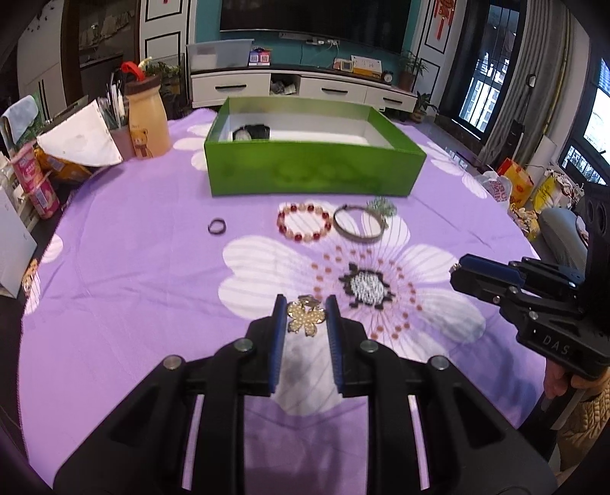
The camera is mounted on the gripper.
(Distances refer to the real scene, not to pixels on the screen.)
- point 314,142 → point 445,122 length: 302.4 centimeters
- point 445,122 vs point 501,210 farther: point 445,122
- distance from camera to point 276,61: 160.1 centimeters
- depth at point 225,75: 132.8 centimeters
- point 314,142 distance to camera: 23.8 centimeters
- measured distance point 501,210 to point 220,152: 53.1 centimeters
